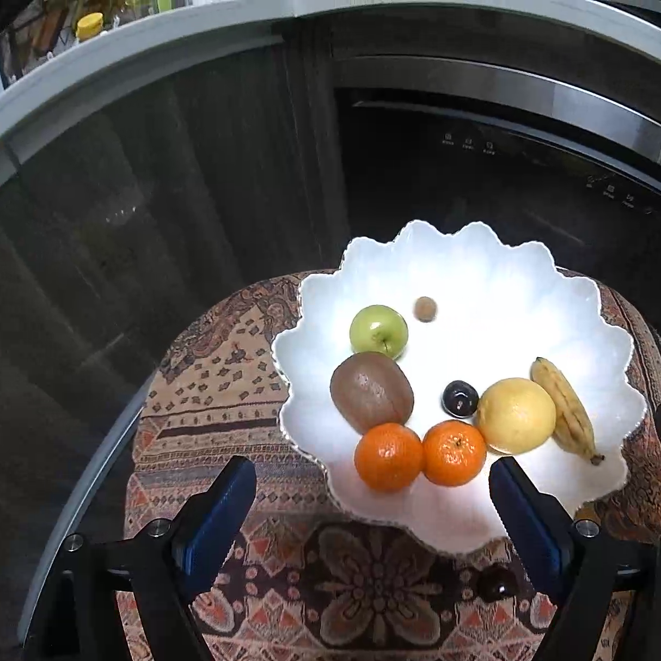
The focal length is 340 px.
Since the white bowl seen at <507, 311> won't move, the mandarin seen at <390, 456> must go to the right in the image to meet it.
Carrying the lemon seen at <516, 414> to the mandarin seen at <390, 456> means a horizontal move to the left in the frame.
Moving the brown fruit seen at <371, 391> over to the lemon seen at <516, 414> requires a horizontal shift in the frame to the right.
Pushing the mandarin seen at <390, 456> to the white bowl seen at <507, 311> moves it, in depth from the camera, farther
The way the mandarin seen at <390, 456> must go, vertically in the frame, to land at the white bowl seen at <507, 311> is up.
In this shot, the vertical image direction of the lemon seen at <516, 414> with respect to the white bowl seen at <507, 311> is down.
